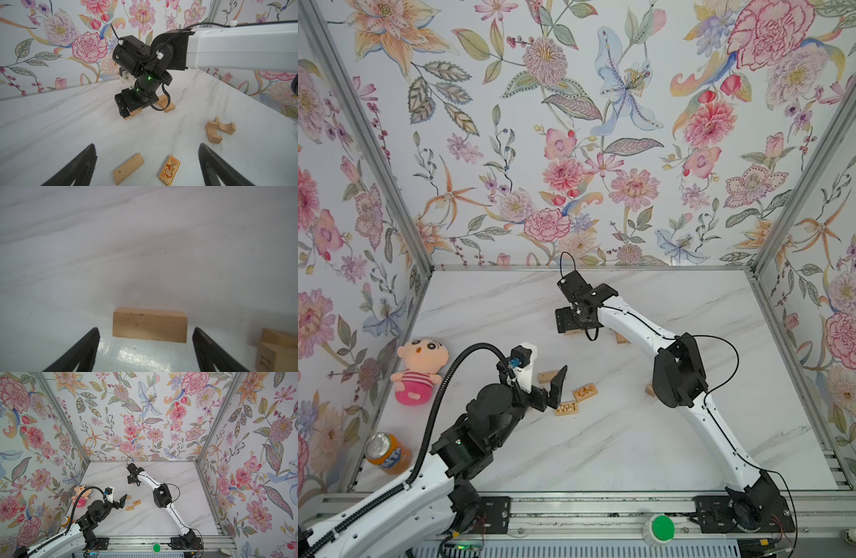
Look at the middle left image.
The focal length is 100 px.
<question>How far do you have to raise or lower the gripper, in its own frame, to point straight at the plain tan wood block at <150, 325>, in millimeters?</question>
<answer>Up by 2 mm</answer>
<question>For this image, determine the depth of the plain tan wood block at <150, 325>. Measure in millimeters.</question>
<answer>100 mm</answer>
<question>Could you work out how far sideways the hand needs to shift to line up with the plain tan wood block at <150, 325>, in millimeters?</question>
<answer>Right by 6 mm</answer>
